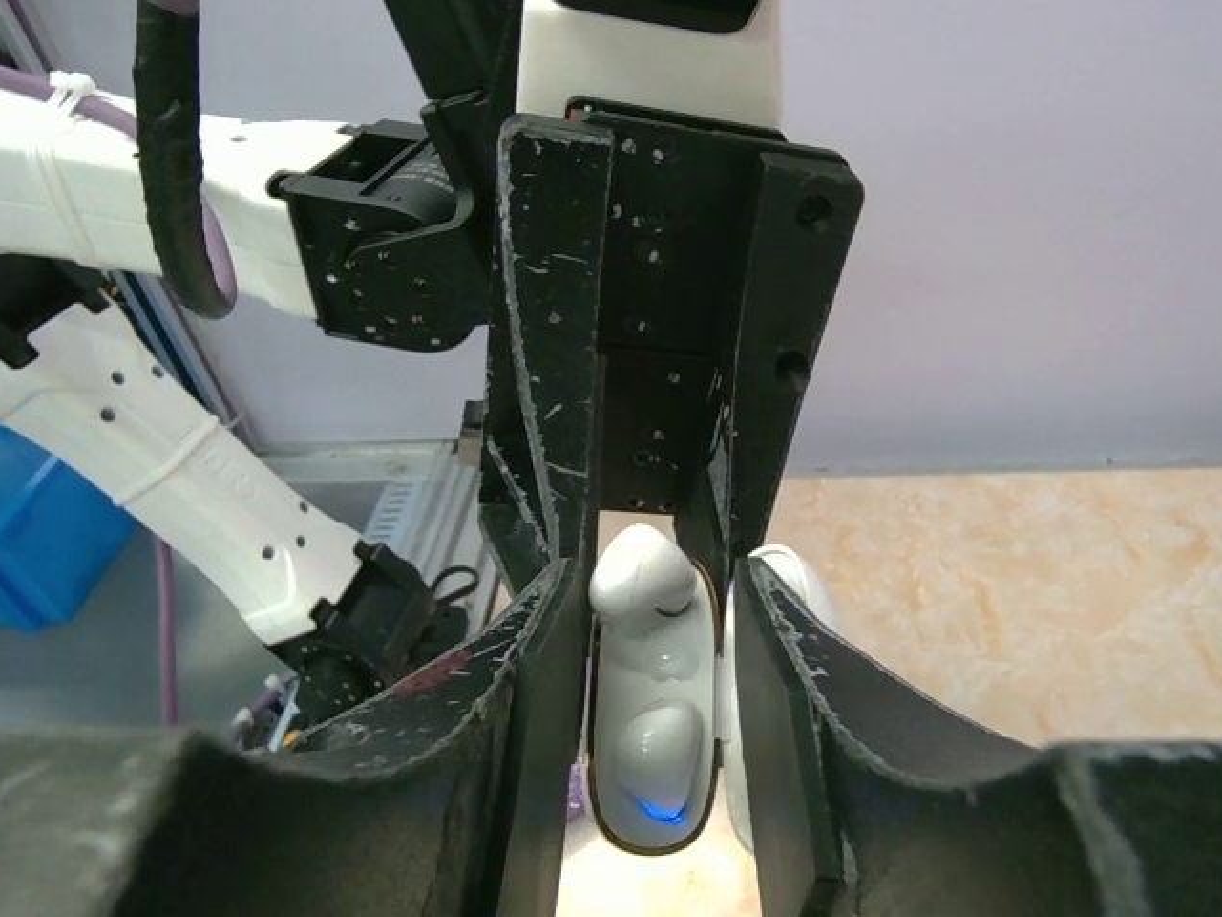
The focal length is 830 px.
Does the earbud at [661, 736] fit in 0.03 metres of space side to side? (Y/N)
Y
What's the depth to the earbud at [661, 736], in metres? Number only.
0.14
